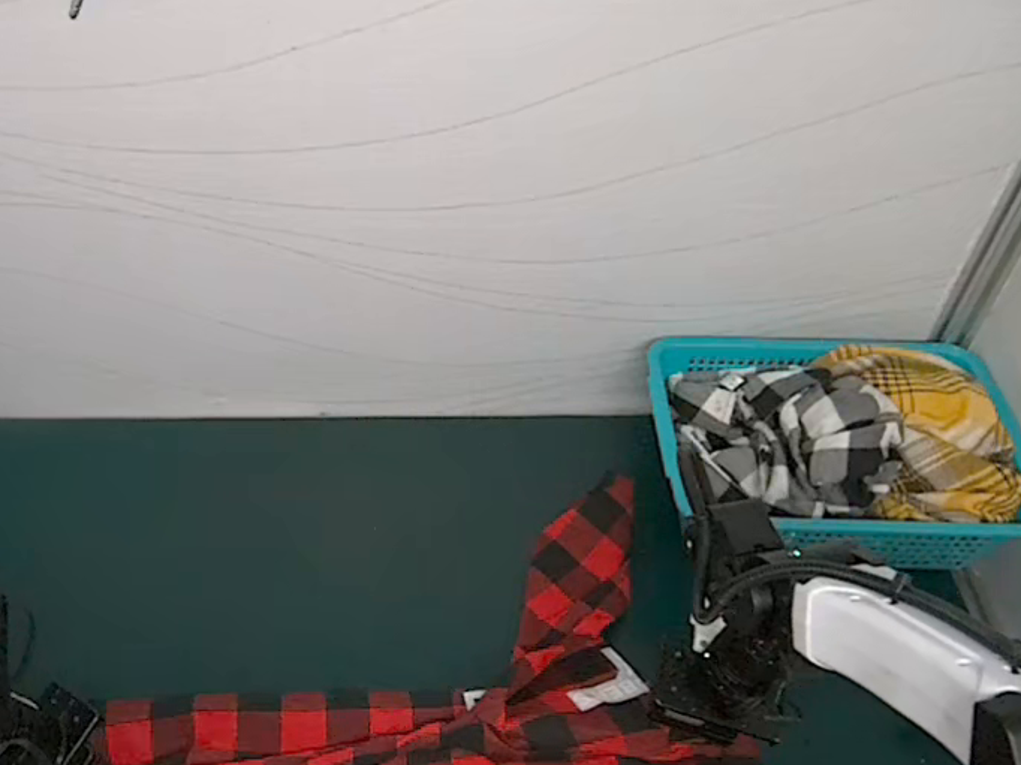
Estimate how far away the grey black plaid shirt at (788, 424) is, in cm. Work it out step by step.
Opposite edges: (671, 393), (904, 455)
Real size ≈ 23.4 cm
Size in the image = √((904 − 671)² + (455 − 393)²) = 241 px
Focal length ≈ 1090 px
Depth = focal length × real size ÷ size in the image = 1090 × 23.4 ÷ 241 = 105.8 cm
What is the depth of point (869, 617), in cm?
63.3
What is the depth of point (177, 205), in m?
1.074
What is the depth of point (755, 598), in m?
0.715
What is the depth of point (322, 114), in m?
0.984
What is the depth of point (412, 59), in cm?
94.7
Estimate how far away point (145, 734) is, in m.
0.964
